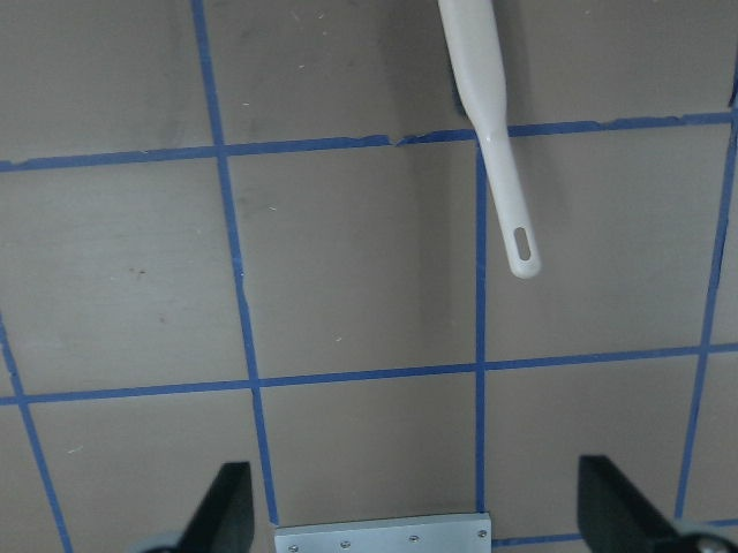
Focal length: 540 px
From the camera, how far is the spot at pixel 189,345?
About 54.4 cm.
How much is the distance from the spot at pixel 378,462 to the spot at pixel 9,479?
About 40.9 cm.
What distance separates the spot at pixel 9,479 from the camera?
It's about 58.9 cm away.
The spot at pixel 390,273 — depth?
It's about 52.6 cm away.
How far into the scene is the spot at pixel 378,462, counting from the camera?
Roughly 59.7 cm.
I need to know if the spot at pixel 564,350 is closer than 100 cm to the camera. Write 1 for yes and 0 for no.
1
